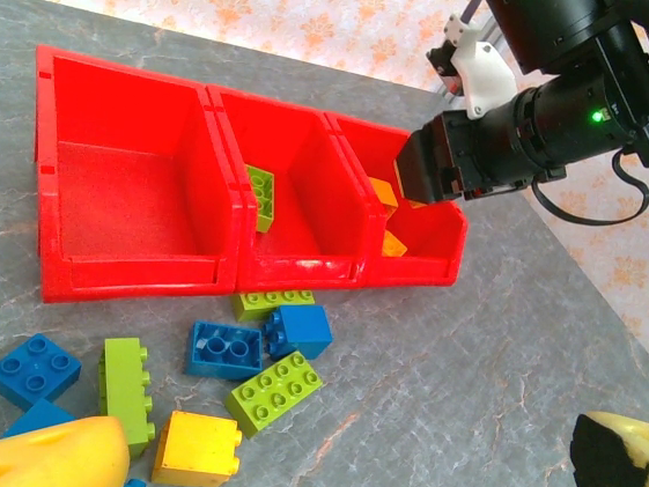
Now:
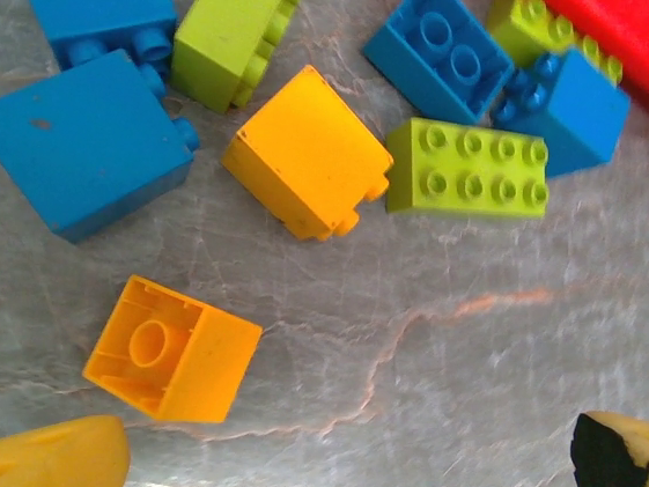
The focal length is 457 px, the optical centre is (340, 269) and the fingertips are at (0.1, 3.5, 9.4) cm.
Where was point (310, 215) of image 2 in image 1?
[216, 475]
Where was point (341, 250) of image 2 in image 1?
[239, 477]
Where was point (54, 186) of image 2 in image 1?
out of view
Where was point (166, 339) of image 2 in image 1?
out of view
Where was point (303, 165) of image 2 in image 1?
[199, 457]
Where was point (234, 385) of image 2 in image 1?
out of view
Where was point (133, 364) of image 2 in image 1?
out of view
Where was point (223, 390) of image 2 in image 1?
out of view
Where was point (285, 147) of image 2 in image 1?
[186, 455]
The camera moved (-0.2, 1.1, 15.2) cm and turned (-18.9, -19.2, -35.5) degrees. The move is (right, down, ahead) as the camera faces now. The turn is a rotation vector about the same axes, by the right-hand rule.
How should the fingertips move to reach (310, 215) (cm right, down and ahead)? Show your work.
Match in image 1: (216, 475)
Lens distortion: small
Corrected for the turn = (216, 475) rotated by (18.9, 19.2, 35.5) degrees = (325, 261)
Shift in y = 261 - 215 = 46 px
Pixels from centre = 261 - 269 = -8 px
Depth = (focal length × move down - pixels from centre × move ahead) / shift = (457 × 1.1 - (-8) × 15.2) / 46 = (502.7 - (-121.6)) / 46 = 624.3 / 46 = 13.6 cm
Right of the camera = (x - centre x) × depth / focal length = (310 - 340) × 13.6 / 457 = -0.9 cm
Down from the camera = (y - centre y) × depth / focal length = (215 - 269) × 13.6 / 457 = -1.6 cm
From the fingertips = (right, down, depth) - fingertips = (-0.9, -1.6, 13.6) - (0.1, 3.5, 9.4) = (-1.0, -5.1, 4.2) cm
Between the fingers? no
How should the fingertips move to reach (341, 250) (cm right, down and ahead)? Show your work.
Match in image 1: (239, 477)
Lens distortion: small
Corrected for the turn = (239, 477) rotated by (18.9, 19.2, 35.5) degrees = (340, 275)
Shift in y = 275 - 250 = 25 px
Pixels from centre = 275 - 269 = 6 px
Depth = (focal length × move down - pixels from centre × move ahead) / shift = (457 × 1.1 - 6 × 15.2) / 25 = (502.7 - 91.2) / 25 = 411.5 / 25 = 16.5 cm
Right of the camera = (x - centre x) × depth / focal length = (341 - 340) × 16.5 / 457 = 0.0 cm
Down from the camera = (y - centre y) × depth / focal length = (250 - 269) × 16.5 / 457 = -0.7 cm
From the fingertips = (right, down, depth) - fingertips = (0.0, -0.7, 16.5) - (0.1, 3.5, 9.4) = (-0.1, -4.2, 7.1) cm
Between the fingers? no
